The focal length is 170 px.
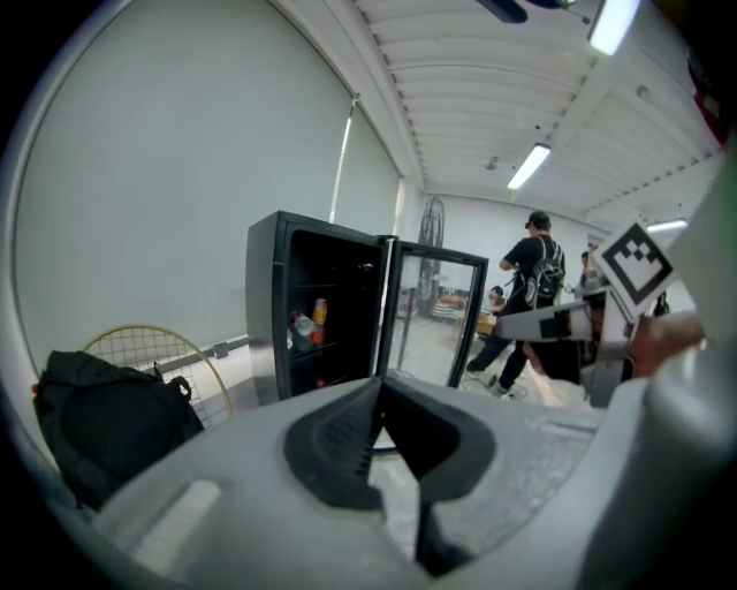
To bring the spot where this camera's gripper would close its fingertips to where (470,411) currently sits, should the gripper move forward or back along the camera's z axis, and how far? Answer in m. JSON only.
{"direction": "back", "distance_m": 0.050}

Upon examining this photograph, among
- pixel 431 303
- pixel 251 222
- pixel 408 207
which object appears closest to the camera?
pixel 431 303

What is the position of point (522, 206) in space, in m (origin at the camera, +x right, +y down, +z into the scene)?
(3.247, -1.881, 2.919)

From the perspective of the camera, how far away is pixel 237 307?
0.838 metres

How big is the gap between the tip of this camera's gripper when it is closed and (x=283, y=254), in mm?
351

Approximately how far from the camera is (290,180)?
37.47 inches

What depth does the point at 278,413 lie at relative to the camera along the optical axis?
0.207 ft

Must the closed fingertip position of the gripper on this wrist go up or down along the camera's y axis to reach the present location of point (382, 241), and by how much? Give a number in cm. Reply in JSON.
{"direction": "up", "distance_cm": 23.2}

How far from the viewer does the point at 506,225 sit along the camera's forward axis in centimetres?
315.1

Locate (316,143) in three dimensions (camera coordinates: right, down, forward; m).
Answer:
(-0.439, -1.105, 1.019)

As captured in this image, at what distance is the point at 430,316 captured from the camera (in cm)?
66.6

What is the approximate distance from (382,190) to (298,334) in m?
2.353

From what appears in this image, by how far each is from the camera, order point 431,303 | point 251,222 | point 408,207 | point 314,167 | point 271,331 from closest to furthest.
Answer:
point 271,331
point 431,303
point 251,222
point 314,167
point 408,207

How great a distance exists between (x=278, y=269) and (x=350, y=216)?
1505 millimetres

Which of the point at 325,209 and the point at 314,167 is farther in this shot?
the point at 325,209

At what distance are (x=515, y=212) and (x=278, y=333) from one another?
463.1 centimetres

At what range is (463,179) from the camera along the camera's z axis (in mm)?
3009

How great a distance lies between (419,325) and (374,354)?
21.2 centimetres

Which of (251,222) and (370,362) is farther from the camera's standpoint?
(251,222)

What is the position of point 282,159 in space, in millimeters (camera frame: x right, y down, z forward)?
(-572, -819, 843)

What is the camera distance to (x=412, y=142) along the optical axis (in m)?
2.176

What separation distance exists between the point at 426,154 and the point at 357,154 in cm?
182.9

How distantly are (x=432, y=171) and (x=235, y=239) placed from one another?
3713 millimetres

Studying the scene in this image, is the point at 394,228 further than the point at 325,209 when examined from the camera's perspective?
Yes

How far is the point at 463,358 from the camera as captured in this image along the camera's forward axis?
67.5 cm

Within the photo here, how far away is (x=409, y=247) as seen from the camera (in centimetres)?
57.3

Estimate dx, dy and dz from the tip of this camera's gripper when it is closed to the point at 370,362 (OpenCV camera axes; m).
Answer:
(-0.027, 0.227, 0.547)
